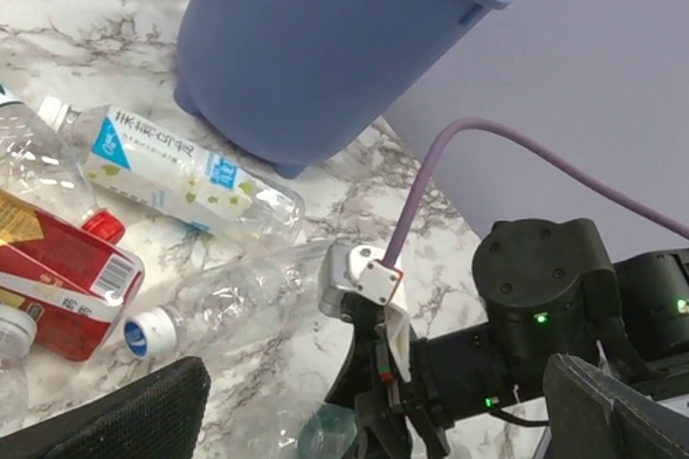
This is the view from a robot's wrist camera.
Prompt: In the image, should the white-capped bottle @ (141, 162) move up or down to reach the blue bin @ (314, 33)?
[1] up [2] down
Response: 1

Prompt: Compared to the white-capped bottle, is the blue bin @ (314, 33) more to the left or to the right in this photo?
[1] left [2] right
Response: 2

